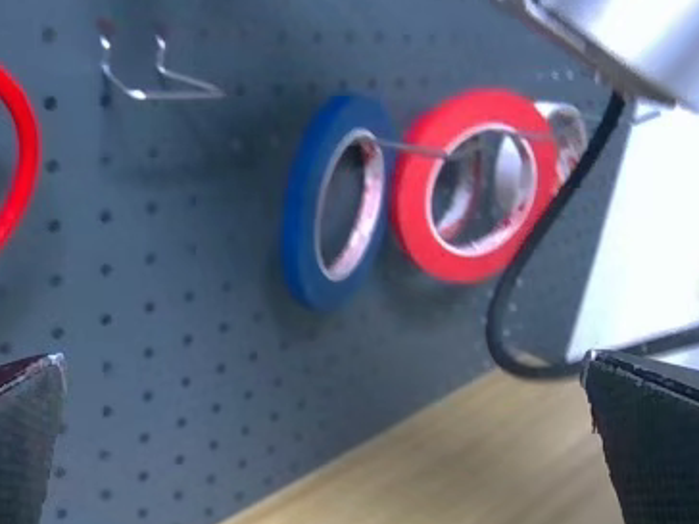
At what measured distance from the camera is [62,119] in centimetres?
26.9

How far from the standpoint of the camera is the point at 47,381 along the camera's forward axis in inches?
3.70

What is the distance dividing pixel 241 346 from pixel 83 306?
10.5cm

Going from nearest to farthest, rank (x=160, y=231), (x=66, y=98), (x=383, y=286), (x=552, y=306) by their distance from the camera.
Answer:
(x=66, y=98), (x=160, y=231), (x=383, y=286), (x=552, y=306)

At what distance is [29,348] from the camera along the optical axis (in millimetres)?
289

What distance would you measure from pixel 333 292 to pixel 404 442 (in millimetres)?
189

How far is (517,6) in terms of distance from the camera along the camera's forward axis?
205mm

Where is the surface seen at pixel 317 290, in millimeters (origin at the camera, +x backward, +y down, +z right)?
(-392, 15, -18)

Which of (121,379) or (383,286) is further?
(383,286)

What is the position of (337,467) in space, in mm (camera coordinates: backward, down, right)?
(-505, 139, -9)

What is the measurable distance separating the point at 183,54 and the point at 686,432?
0.861 ft

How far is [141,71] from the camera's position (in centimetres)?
29.0

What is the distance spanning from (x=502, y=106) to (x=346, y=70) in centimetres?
12.0

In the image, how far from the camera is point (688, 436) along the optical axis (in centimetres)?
8.4

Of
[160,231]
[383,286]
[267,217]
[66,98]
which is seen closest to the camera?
[66,98]

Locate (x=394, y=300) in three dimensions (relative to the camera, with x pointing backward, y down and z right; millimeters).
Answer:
(-490, 25, 27)

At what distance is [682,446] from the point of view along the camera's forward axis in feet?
0.28

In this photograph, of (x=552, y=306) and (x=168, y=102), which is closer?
(x=168, y=102)

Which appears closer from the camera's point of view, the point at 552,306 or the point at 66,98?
the point at 66,98

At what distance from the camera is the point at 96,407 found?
32.9 centimetres

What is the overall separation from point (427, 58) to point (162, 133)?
176 mm

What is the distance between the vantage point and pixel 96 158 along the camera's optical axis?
28.5 cm

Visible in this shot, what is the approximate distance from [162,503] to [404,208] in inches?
8.32
